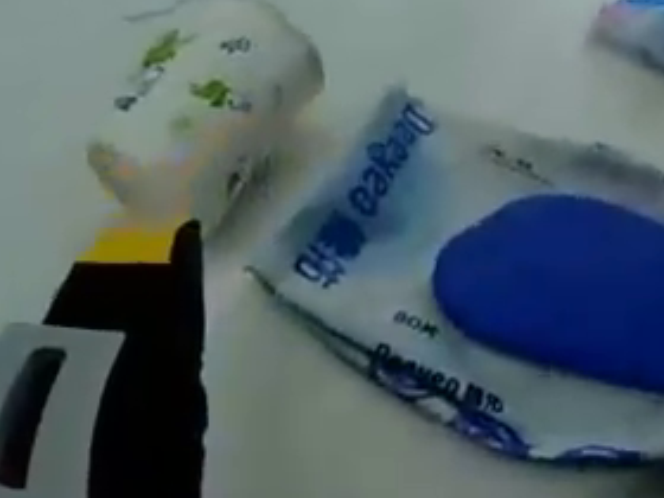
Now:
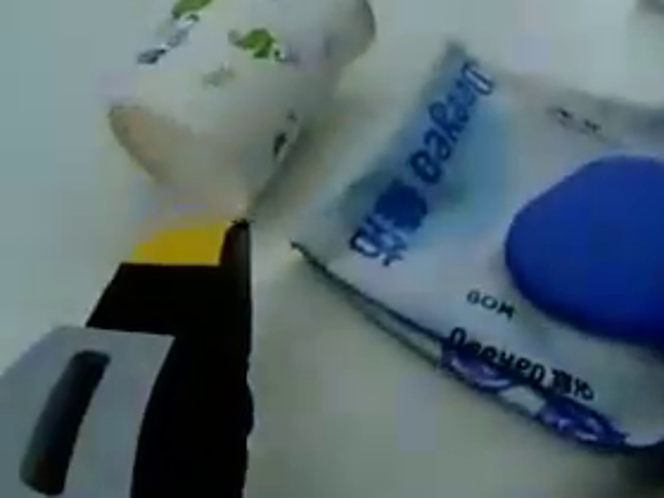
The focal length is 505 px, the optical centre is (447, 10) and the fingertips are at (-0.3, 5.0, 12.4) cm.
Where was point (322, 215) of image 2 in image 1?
[271, 243]
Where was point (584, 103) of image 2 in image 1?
[518, 142]
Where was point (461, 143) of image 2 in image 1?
[398, 179]
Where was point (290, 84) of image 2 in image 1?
[242, 129]
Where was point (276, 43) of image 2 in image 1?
[230, 93]
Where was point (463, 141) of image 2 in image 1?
[401, 177]
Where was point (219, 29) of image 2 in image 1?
[180, 81]
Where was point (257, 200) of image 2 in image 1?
[215, 233]
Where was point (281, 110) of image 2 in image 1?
[233, 152]
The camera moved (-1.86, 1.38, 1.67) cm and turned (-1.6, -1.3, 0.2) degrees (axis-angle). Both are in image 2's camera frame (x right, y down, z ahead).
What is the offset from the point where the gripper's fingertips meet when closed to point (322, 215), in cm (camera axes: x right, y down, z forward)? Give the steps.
Match in image 1: (271, 243)
Lens distortion: too large to triangulate
Estimated depth ~ 13.3 cm
Right of the camera ~ -3.6 cm
Down from the camera ~ 5.9 cm
Offset = (right, down, depth) - fingertips = (-3.6, 5.9, 13.3) - (-0.3, 5.0, 12.4) = (-3.3, 0.9, 0.9) cm
Between the fingers? maybe
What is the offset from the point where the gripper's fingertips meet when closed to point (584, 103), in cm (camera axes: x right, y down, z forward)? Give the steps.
Match in image 1: (518, 142)
Lens distortion: small
Corrected for the turn = (518, 142) rotated by (1.6, 1.3, -0.2) degrees = (530, 127)
Disparity in x = 530 - 584 = -54 px
Pixels from centre = 530 - 447 = 83 px
Depth = (focal length * move right - pixels from centre * move ahead) / disparity = (505 * (-1.86) - 83 * 1.67) / (-54) = (-939.3 - 138.61) / (-54) = -1077.91 / (-54) = 20.0 cm
Right of the camera ~ 5.7 cm
Down from the camera ~ 3.8 cm
Offset = (right, down, depth) - fingertips = (5.7, 3.8, 20.0) - (-0.3, 5.0, 12.4) = (6.0, -1.2, 7.6) cm
Between the fingers? no
